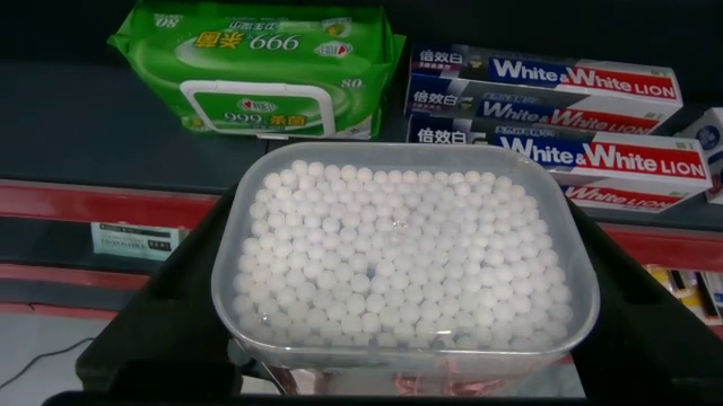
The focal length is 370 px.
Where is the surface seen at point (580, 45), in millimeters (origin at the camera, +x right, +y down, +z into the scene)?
(193, -139, 317)

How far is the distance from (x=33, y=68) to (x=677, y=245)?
2.134ft

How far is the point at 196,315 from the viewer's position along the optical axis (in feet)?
0.249

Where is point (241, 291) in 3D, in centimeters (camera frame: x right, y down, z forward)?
(-2.6, 1.9, 8.4)

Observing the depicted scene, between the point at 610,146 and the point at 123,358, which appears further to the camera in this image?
the point at 610,146

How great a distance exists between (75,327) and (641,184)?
1.469 metres

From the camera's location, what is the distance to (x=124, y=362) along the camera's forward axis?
0.213 ft

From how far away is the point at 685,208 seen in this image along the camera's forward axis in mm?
323

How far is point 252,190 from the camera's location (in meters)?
0.099

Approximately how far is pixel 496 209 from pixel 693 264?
362 millimetres

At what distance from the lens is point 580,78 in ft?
1.031

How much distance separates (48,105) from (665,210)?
59.5 centimetres

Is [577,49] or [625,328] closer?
[625,328]

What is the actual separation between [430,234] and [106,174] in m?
0.355

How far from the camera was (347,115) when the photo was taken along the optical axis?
30.6 centimetres

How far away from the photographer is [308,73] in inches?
10.46

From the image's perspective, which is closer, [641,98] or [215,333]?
[215,333]

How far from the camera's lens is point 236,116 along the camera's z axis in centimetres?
31.0

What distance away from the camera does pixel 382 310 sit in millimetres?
83

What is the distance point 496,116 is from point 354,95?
5.85 inches

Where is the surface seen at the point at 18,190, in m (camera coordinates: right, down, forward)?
(-0.311, -0.015, 0.342)
